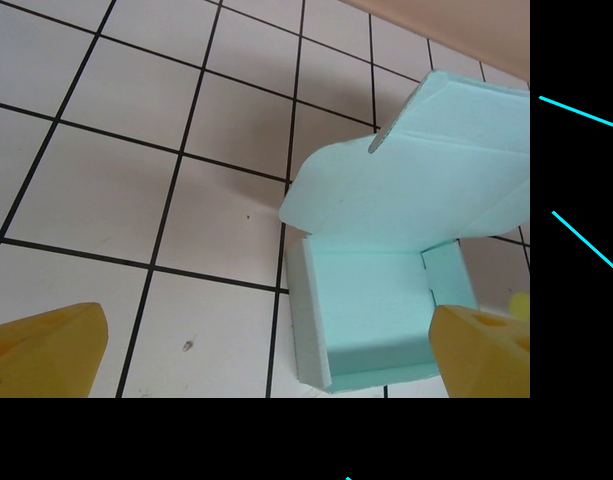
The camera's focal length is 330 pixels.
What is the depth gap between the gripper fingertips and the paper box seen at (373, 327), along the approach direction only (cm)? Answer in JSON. {"answer_cm": 13.3}
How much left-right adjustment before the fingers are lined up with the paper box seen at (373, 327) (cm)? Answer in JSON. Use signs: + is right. {"right_cm": 9.1}
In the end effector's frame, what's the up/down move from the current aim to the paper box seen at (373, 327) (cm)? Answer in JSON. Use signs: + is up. {"up_cm": -14.9}
